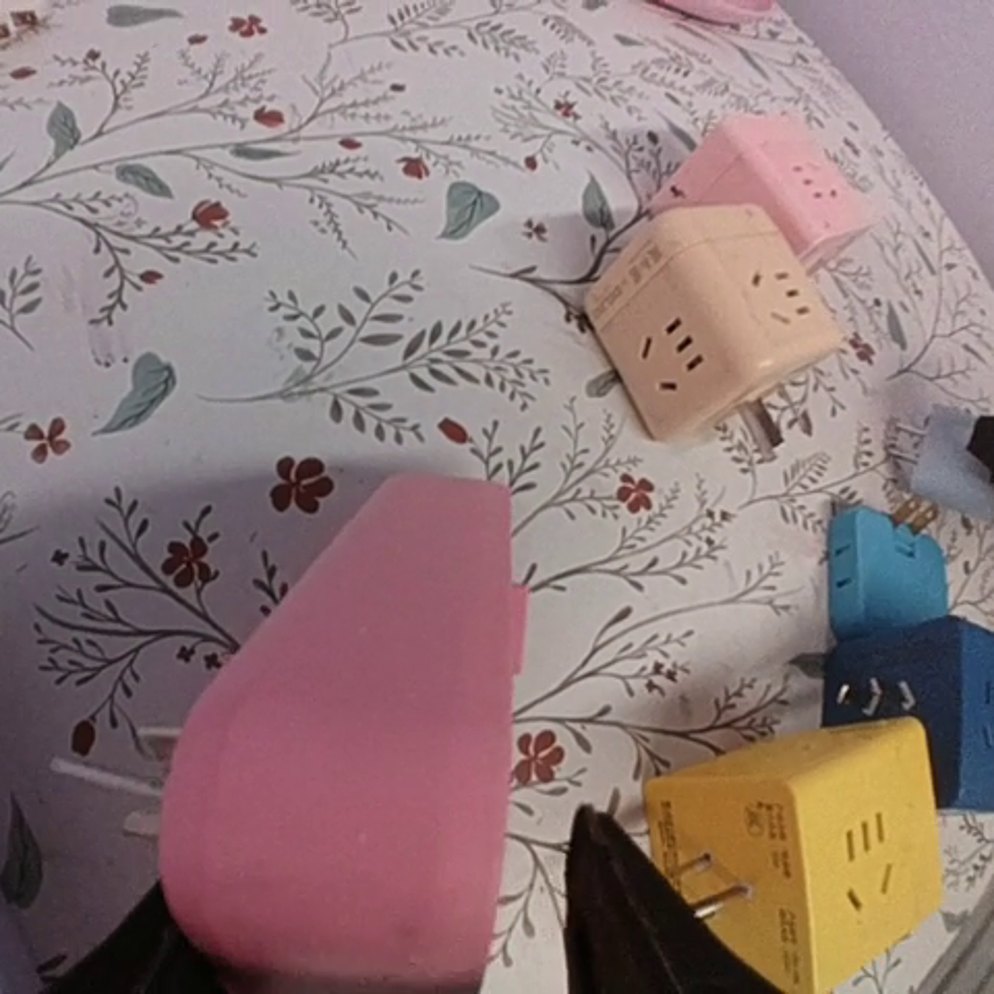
**To line the tool tip up with the pink cube at pixel column 769, row 164, do you move up or down in the image?**
Up.

**can u tell if the plug at pixel column 709, row 311 is left or right of gripper**
Right.

**Ignoring left-right and up-down, how far ahead of the fingers along the gripper's pointing direction is the pink cube at pixel column 769, row 164?**
18.0cm.

**How big is the sideways gap from the hand to the pink cube at pixel column 769, row 164, and which way?**
Right by 12.7cm.

**Quick one: fingertip distance to the pink block at pixel column 336, row 796?**
4.2cm.

